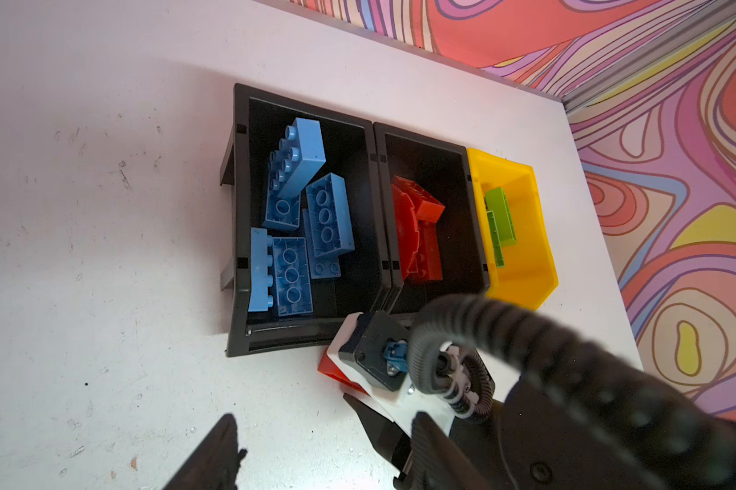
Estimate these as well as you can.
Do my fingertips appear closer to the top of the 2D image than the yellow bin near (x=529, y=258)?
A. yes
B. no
B
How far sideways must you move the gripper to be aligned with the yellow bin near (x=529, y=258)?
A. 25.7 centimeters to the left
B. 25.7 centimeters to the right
B
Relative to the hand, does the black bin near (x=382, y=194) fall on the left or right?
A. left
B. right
B
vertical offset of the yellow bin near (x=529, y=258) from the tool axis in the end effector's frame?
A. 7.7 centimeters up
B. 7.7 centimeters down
B
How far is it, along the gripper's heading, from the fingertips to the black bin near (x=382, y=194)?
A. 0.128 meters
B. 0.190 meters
B
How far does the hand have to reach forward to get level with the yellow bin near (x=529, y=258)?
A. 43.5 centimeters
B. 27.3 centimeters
B
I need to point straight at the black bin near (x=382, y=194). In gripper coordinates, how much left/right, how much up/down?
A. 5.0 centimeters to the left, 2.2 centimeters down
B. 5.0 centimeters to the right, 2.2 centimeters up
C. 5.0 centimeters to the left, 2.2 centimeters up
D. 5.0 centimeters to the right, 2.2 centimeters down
B
